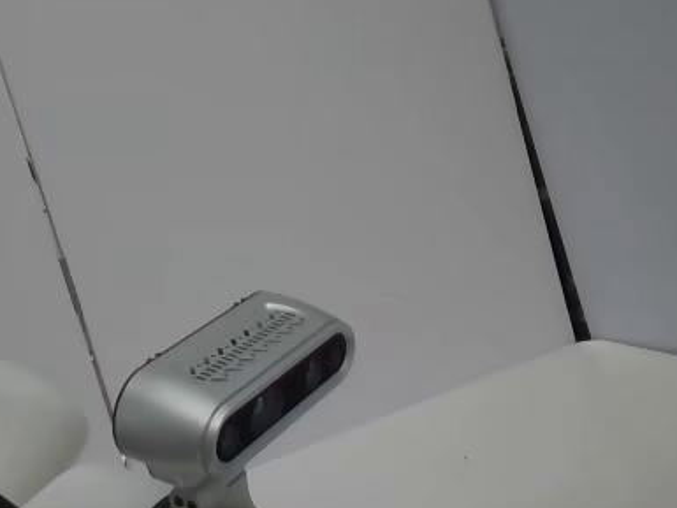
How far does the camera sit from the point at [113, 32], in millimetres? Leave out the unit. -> 788
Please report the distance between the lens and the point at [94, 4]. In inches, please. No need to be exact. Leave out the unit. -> 31
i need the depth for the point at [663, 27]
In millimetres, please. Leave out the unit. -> 728
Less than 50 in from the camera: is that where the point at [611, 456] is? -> Yep
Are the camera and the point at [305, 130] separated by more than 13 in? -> Yep
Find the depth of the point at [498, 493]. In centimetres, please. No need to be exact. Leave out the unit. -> 68
